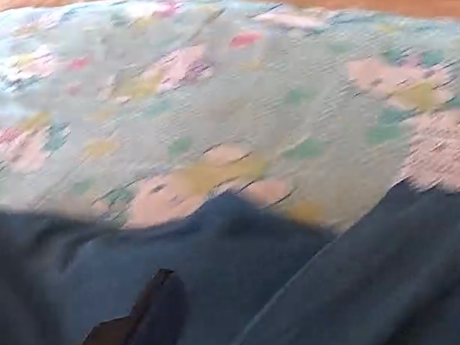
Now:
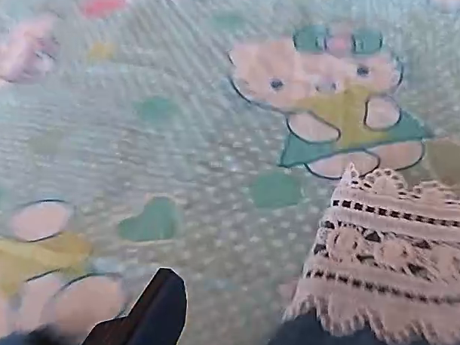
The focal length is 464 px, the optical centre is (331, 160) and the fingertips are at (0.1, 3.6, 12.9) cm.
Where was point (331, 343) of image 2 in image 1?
[416, 195]
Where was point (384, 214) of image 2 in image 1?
[447, 135]
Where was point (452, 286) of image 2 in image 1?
out of view
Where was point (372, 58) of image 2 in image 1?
[435, 66]
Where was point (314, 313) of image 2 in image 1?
[406, 183]
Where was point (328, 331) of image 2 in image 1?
[414, 190]
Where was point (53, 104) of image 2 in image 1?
[219, 95]
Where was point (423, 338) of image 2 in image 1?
out of view
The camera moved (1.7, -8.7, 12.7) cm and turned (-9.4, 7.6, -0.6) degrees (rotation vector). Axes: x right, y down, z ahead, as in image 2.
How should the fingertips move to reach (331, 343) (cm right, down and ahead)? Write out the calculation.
Same point in image 1: (416, 195)
Lens distortion: noticeable, but triangulation still works here
Corrected for the turn = (416, 195) rotated by (9.4, -7.6, 0.6) degrees = (353, 119)
Disparity in y = 119 - 343 = -224 px
Pixels from centre = 119 - 160 = -41 px
Depth = (focal length * move down - pixels from centre * move ahead) / disparity = (464 * (-8.7) - (-41) * 12.7) / (-224) = (-4036.8 - (-520.7)) / (-224) = -3516.1 / (-224) = 15.7 cm
Right of the camera ~ 0.0 cm
Down from the camera ~ 6.5 cm
From the fingertips = (right, down, depth) - fingertips = (0.0, 6.5, 15.7) - (0.1, 3.6, 12.9) = (-0.1, 2.9, 2.8) cm
Between the fingers? no
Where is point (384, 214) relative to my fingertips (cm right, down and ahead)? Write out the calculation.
Same point in image 1: (447, 135)
Lens distortion: small
Corrected for the turn = (447, 135) rotated by (9.4, -7.6, 0.6) degrees = (386, 60)
Disparity in y = 60 - 214 = -154 px
Pixels from centre = 60 - 160 = -100 px
Depth = (focal length * move down - pixels from centre * move ahead) / disparity = (464 * (-8.7) - (-100) * 12.7) / (-154) = (-4036.8 - (-1270)) / (-154) = -2766.8 / (-154) = 18.0 cm
Right of the camera = (x - centre x) * depth / focal length = (384 - 331) * 18.0 / 464 = 2.1 cm
Down from the camera = (y - centre y) * depth / focal length = (214 - 160) * 18.0 / 464 = 2.1 cm
From the fingertips = (right, down, depth) - fingertips = (2.1, 2.1, 18.0) - (0.1, 3.6, 12.9) = (2.0, -1.5, 5.1) cm
Between the fingers? no
